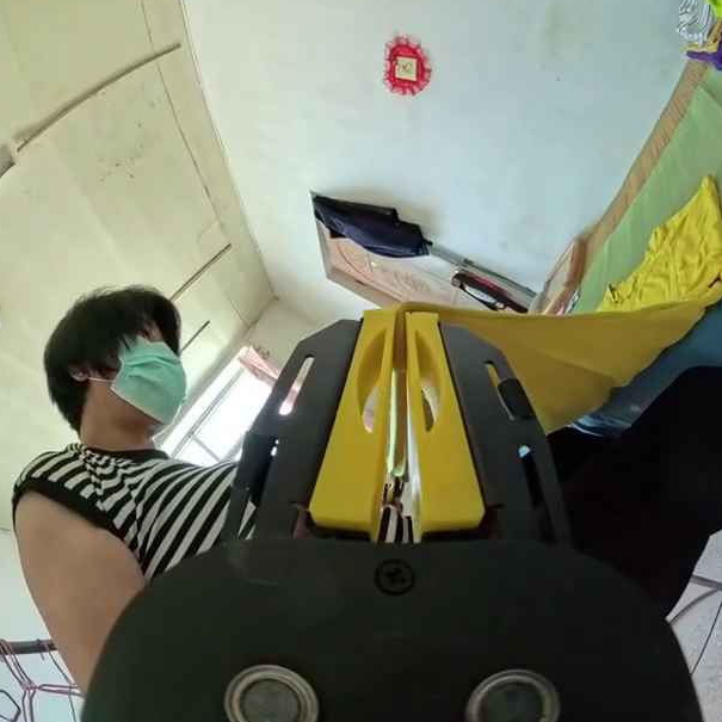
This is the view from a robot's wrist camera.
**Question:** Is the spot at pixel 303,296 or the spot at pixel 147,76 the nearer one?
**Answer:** The spot at pixel 147,76

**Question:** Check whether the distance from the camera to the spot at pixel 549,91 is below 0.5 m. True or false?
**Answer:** False

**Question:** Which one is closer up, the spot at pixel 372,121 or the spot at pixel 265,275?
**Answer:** The spot at pixel 372,121

